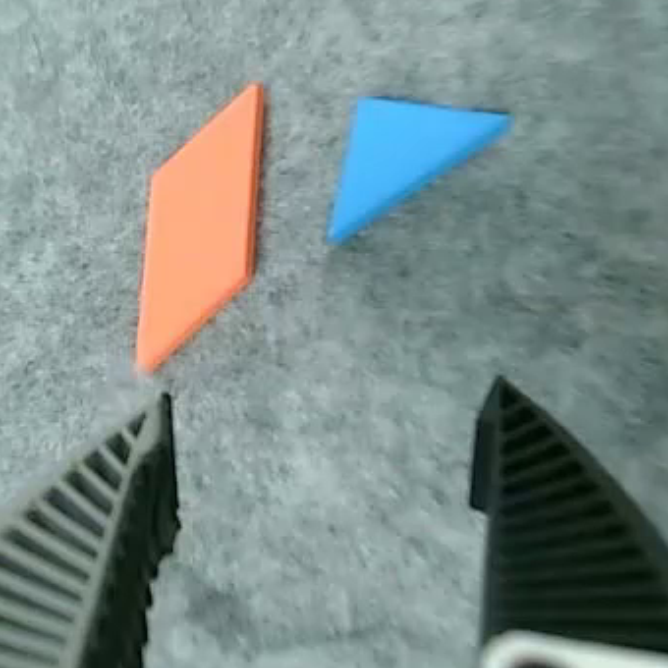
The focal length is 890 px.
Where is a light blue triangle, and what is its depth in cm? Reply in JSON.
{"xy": [401, 158], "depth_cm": 20.6}
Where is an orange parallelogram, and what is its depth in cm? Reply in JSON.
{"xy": [201, 226], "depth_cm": 21.2}
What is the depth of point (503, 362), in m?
0.20
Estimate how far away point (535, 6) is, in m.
0.21
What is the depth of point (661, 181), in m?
0.20
